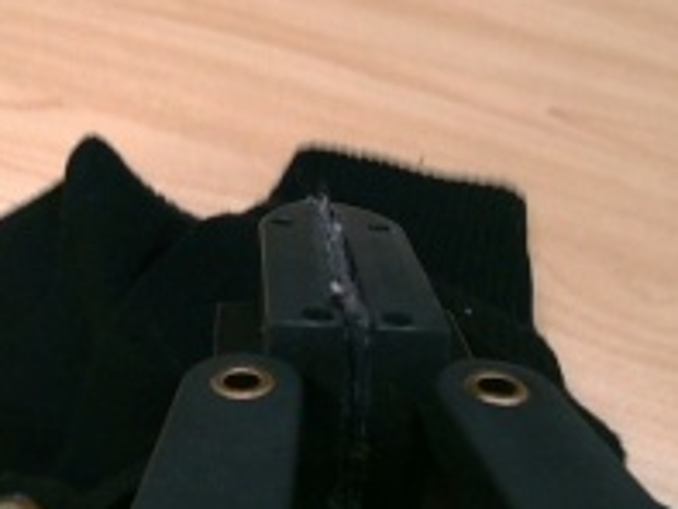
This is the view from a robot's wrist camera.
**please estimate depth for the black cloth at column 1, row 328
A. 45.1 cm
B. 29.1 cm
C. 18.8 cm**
C.

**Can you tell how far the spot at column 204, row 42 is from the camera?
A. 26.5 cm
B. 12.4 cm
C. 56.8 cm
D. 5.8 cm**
A.

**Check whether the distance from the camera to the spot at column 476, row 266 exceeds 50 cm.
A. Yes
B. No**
B.

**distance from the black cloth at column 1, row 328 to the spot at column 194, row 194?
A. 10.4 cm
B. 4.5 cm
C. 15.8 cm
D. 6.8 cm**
D.

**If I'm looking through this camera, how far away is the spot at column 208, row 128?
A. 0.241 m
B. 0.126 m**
A.

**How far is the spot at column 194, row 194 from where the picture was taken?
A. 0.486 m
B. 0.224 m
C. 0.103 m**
B.

